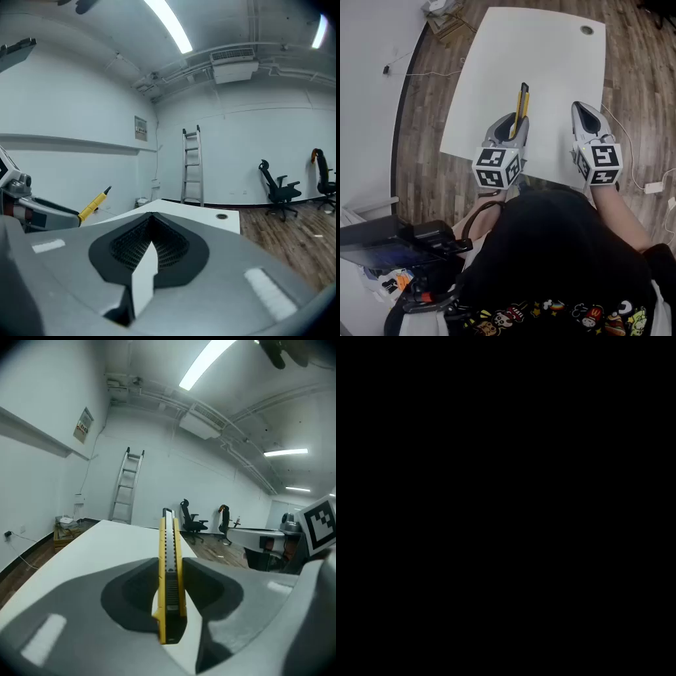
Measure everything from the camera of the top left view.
<question>please estimate depth for the surface at [101, 167]
Use centimetres. Answer in a sentence.</question>
<answer>Relative to the camera, the surface at [101, 167] sits at a depth of 146 centimeters.</answer>
<question>Range to the surface at [162, 90] (centimetres)? Answer in a sentence.</question>
<answer>From the viewpoint of this photo, the surface at [162, 90] is 235 centimeters away.</answer>
<question>I want to know how far the surface at [150, 163] is from the camera. Use centimetres. Answer in a sentence.</question>
<answer>In this image, the depth of the surface at [150, 163] is roughly 251 centimeters.</answer>
